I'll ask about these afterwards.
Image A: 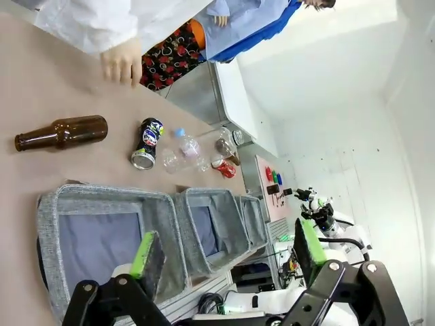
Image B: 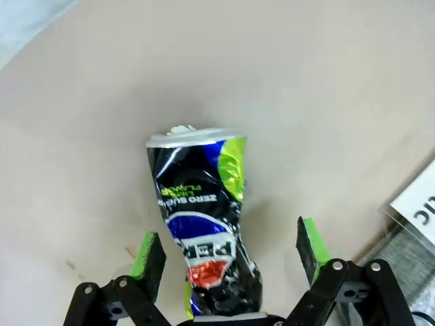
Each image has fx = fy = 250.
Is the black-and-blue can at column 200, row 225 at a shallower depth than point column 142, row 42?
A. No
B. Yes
B
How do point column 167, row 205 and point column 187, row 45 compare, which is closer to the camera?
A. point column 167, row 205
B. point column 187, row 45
A
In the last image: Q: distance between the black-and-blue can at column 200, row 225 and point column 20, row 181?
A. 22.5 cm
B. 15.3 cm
B
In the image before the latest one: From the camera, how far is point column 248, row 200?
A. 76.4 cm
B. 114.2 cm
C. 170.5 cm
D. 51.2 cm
B
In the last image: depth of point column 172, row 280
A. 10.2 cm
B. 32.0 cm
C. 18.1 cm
C
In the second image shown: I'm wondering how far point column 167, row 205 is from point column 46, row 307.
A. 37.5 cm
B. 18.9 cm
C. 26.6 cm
B
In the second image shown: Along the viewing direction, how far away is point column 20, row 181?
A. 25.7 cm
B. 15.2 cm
B
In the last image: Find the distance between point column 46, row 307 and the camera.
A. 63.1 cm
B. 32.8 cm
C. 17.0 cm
C
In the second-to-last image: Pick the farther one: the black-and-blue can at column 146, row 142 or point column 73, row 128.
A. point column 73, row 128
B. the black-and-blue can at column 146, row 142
B
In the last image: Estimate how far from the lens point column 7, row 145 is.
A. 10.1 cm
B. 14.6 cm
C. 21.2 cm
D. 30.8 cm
B
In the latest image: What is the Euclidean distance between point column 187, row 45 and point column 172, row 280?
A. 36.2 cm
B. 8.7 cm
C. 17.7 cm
C
